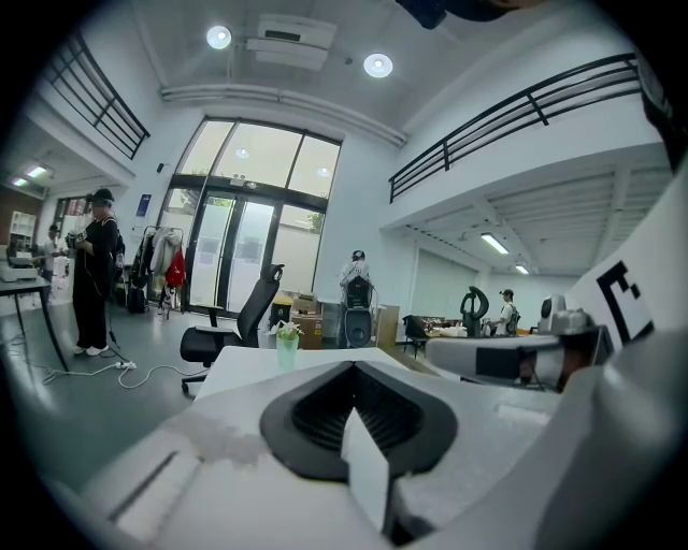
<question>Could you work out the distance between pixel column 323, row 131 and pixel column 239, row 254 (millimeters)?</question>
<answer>~3180 millimeters</answer>
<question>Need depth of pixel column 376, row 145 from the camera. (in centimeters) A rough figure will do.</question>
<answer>~309 centimeters</answer>
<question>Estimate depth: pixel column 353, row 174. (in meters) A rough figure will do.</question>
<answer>~2.97 meters</answer>
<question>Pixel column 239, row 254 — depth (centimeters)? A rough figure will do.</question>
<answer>~263 centimeters</answer>
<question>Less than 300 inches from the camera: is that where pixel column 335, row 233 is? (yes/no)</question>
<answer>yes</answer>
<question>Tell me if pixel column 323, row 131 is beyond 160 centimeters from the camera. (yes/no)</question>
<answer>yes</answer>
